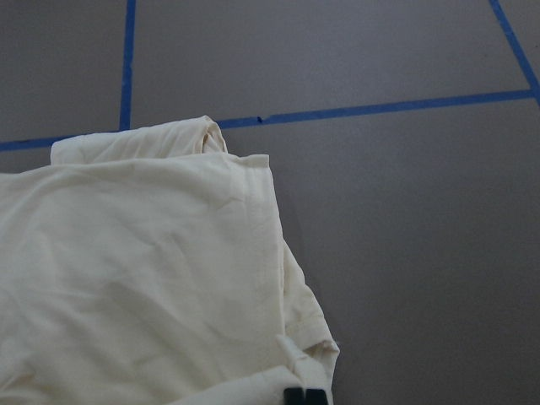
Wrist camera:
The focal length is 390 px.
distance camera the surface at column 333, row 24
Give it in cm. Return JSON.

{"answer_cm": 41.7}

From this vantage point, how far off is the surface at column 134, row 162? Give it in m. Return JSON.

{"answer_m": 0.340}

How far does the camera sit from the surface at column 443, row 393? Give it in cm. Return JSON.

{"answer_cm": 26.6}

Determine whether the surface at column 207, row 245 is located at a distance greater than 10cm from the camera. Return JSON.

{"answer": true}

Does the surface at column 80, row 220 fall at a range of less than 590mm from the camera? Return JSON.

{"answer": true}

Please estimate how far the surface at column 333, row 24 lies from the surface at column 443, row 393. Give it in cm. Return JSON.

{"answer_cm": 35.9}

